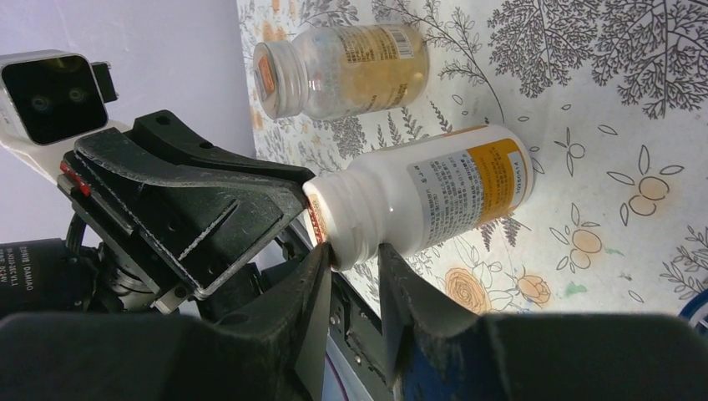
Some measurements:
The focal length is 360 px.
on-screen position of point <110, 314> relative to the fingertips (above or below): below
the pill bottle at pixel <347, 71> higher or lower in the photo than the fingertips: higher
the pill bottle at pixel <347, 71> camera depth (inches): 8
